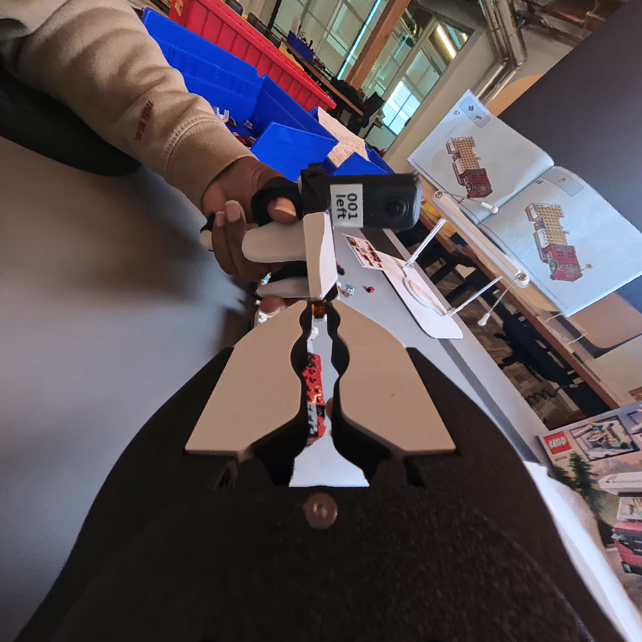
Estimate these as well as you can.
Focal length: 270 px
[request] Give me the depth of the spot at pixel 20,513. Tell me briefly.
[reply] The camera sees the spot at pixel 20,513 at a depth of 11.4 centimeters.
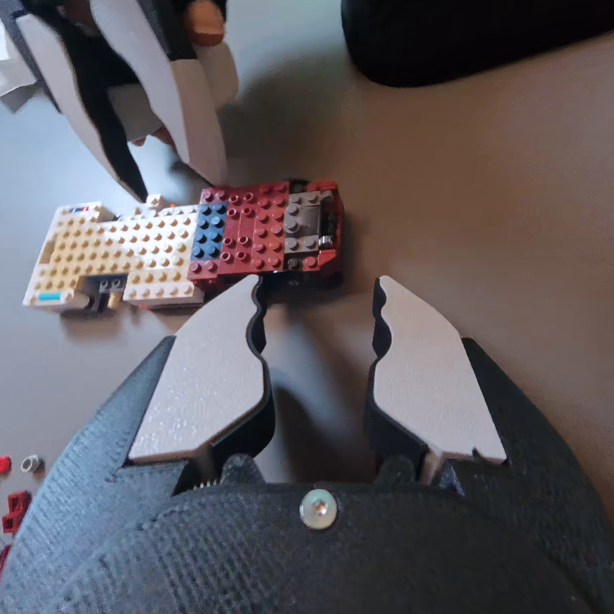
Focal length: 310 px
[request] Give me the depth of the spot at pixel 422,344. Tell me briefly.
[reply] The camera sees the spot at pixel 422,344 at a depth of 8.8 centimeters.
